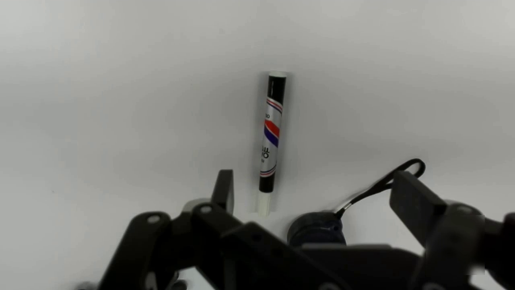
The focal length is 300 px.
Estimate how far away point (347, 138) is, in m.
0.295
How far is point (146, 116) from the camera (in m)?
0.285
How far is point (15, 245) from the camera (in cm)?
32.9
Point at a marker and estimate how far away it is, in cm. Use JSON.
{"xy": [276, 75], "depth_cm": 26.0}
